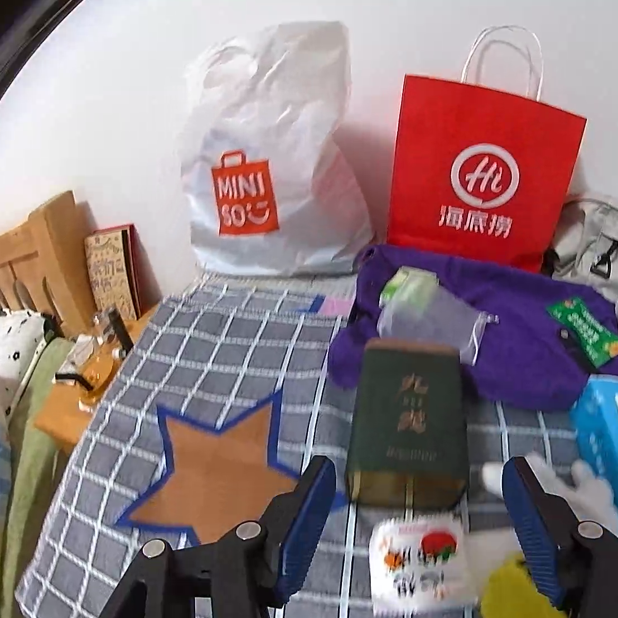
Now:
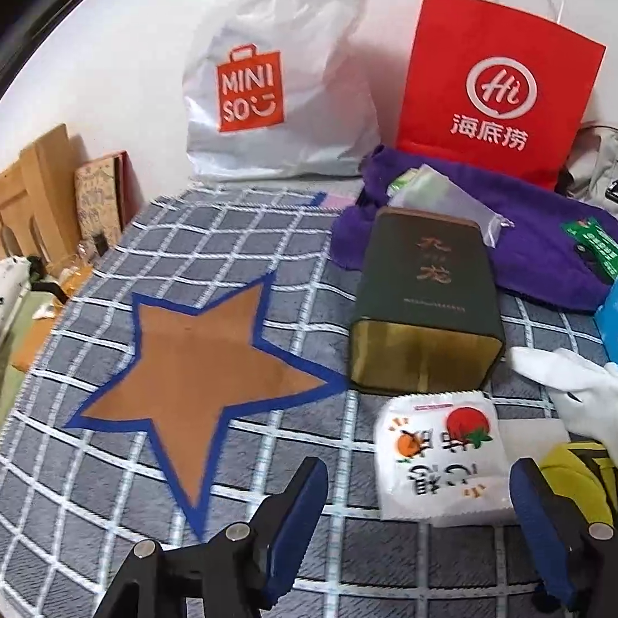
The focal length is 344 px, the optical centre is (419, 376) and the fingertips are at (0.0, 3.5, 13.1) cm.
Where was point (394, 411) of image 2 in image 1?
[382, 533]
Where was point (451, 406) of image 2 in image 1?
[426, 529]
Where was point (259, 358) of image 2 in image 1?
[275, 477]
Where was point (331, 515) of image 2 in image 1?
[338, 605]
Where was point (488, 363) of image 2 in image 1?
[460, 488]
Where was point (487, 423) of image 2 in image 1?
[454, 542]
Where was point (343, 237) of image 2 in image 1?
[339, 360]
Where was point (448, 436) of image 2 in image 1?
[422, 555]
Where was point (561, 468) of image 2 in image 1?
[510, 580]
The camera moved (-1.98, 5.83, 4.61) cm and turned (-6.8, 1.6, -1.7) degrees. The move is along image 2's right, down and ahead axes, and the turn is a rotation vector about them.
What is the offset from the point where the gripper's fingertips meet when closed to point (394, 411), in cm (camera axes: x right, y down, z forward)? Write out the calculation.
Match in image 1: (382, 533)
Lens distortion: too large to triangulate
Estimated depth ≈ 16.6 cm
Right of the camera = (x − centre x) × depth ÷ focal length = (394 − 419) × 16.6 ÷ 344 = -1.2 cm
Down from the camera = (y − centre y) × depth ÷ focal length = (411 − 376) × 16.6 ÷ 344 = 1.7 cm
From the fingertips = (right, down, depth) − fingertips = (-1.2, 1.7, 16.6) − (0.0, 3.5, 13.1) = (-1.2, -1.8, 3.5) cm
If I closed now, would that point be between the fingertips? no
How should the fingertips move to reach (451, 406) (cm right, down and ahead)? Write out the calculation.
Match in image 1: (426, 529)
Lens distortion: too large to triangulate
Estimated depth ≈ 16.7 cm
Right of the camera = (x − centre x) × depth ÷ focal length = (451 − 419) × 16.7 ÷ 344 = 1.6 cm
Down from the camera = (y − centre y) × depth ÷ focal length = (406 − 376) × 16.7 ÷ 344 = 1.5 cm
From the fingertips = (right, down, depth) − fingertips = (1.6, 1.5, 16.7) − (0.0, 3.5, 13.1) = (1.6, -2.0, 3.6) cm
If I closed now, would that point be between the fingertips? no
